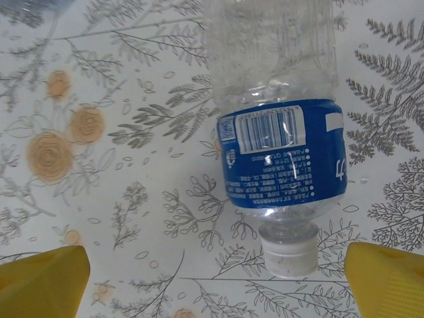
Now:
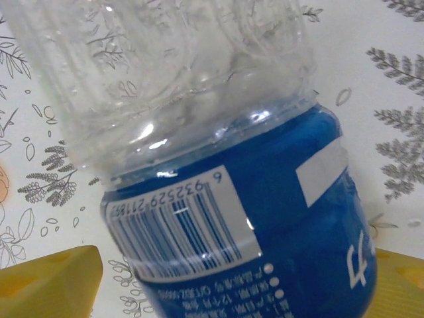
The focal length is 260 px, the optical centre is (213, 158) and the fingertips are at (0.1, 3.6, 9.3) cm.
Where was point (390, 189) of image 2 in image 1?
[352, 159]
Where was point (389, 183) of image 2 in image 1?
[352, 155]
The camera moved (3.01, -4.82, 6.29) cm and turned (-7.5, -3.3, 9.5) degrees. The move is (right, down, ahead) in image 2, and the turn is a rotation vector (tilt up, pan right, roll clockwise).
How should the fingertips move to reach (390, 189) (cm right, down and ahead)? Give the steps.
In image 1: (352, 159)
Lens distortion: small
Corrected for the turn = (352, 159) rotated by (7.5, 3.3, -9.5) degrees = (369, 99)
Parallax in y = 99 − 189 = -90 px
Pixels from centre = 99 − 158 = -59 px
Depth = (focal length × move down − pixels from centre × move ahead) / parallax = (260 × (-4.82) − (-59) × 6.29) / (-90) = (-1253.2 − (-371.11)) / (-90) = -882.09 / (-90) = 9.8 cm
Right of the camera = (x − centre x) × depth / focal length = (390 − 213) × 9.8 / 260 = 6.7 cm
Down from the camera = (y − centre y) × depth / focal length = (189 − 158) × 9.8 / 260 = 1.2 cm
Offset = (right, down, depth) − fingertips = (6.7, 1.2, 9.8) − (0.1, 3.6, 9.3) = (6.6, -2.4, 0.5) cm
Would the fingertips close on that exact spot? no
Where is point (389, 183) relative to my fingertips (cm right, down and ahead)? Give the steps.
In image 1: (352, 155)
Lens distortion: small
Corrected for the turn = (352, 155) rotated by (7.5, 3.3, -9.5) degrees = (369, 95)
Parallax in y = 95 − 183 = -88 px
Pixels from centre = 95 − 158 = -63 px
Depth = (focal length × move down − pixels from centre × move ahead) / parallax = (260 × (-4.82) − (-63) × 6.29) / (-88) = (-1253.2 − (-396.27)) / (-88) = -856.93 / (-88) = 9.7 cm
Right of the camera = (x − centre x) × depth / focal length = (389 − 213) × 9.7 / 260 = 6.6 cm
Down from the camera = (y − centre y) × depth / focal length = (183 − 158) × 9.7 / 260 = 0.9 cm
Offset = (right, down, depth) − fingertips = (6.6, 0.9, 9.7) − (0.1, 3.6, 9.3) = (6.5, -2.7, 0.4) cm
Would the fingertips close on that exact spot? no
